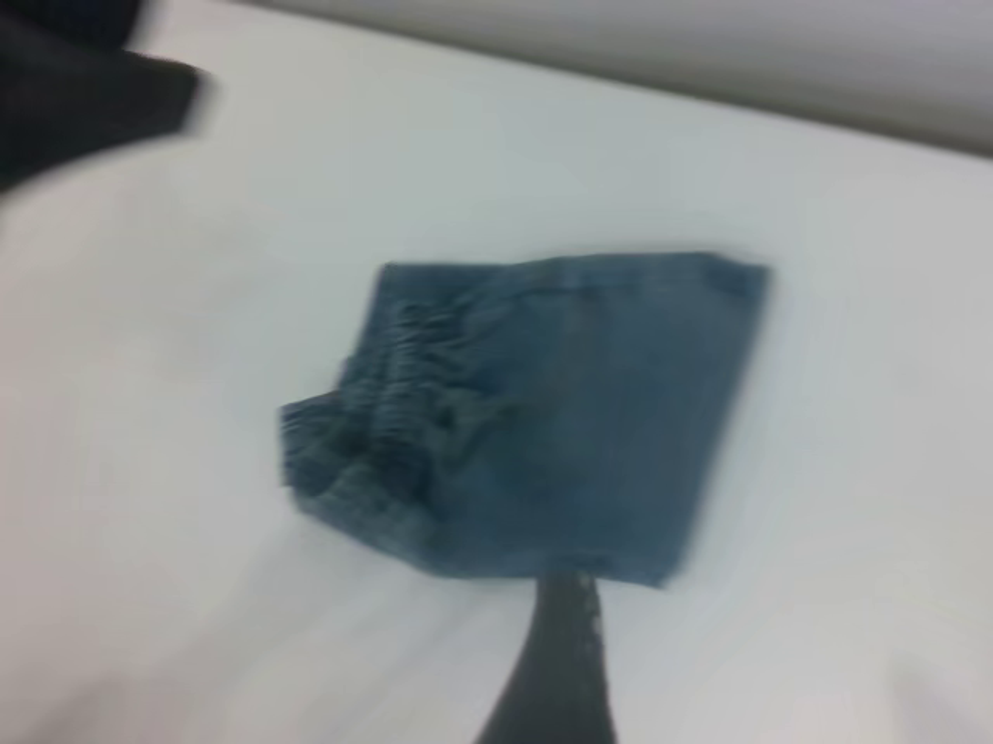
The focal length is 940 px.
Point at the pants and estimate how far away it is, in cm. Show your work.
Position in the image: (574, 417)
Opposite edges: (514, 577), (529, 262)
Size in pixels = √((529 - 514)² + (577 - 262)²) = 315 px
True size ≈ 20.8 cm
Distance = focal length · true size / size in pixels = 940 · 20.8 / 315 = 62.1 cm
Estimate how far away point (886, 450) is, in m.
0.52
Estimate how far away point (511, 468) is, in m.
0.59
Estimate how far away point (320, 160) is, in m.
0.76
